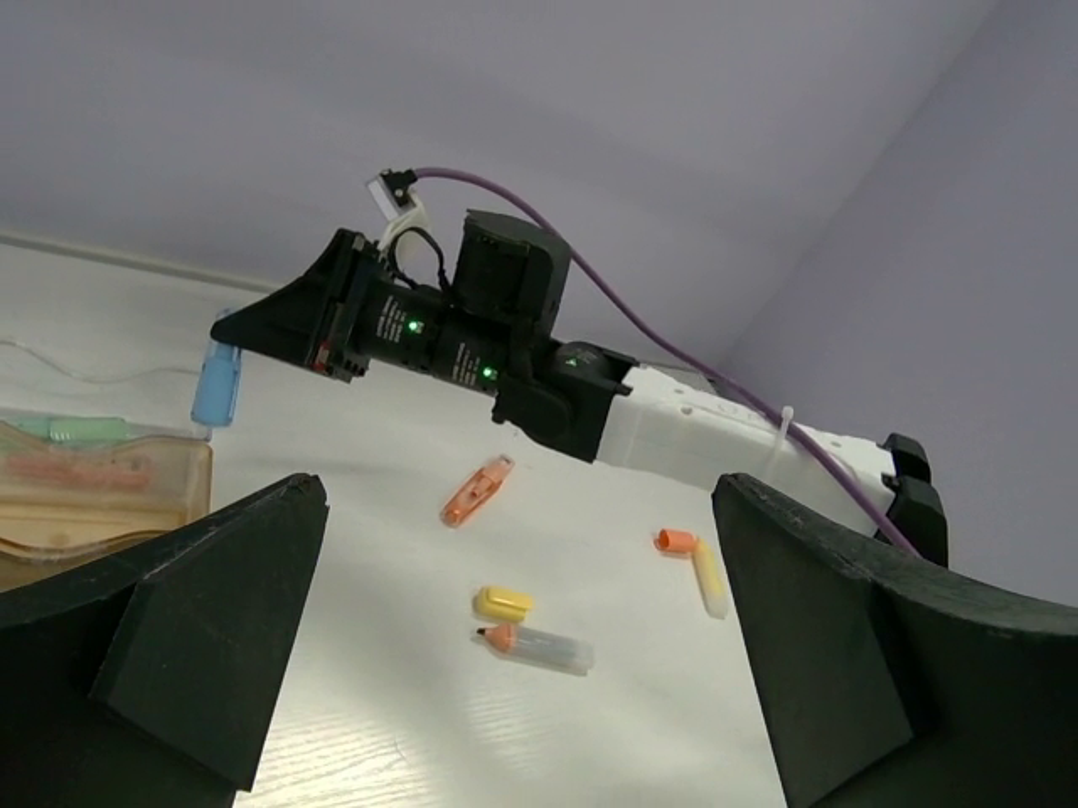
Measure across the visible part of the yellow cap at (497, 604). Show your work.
Physical size ≈ 4.6 cm
Edges: (474, 598), (527, 614)
Size in pixels = √((527 − 474)² + (614 − 598)²) = 55 px
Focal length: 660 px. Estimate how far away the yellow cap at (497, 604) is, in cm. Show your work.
Depth = focal length × physical size ÷ size in pixels = 660 × 4.6 ÷ 55 = 55.2 cm
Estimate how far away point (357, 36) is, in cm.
62.4
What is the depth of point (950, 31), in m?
0.852
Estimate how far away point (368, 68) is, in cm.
64.8
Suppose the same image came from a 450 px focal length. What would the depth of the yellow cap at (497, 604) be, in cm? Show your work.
Depth = focal length × physical size ÷ size in pixels = 450 × 4.6 ÷ 55 = 37.6 cm
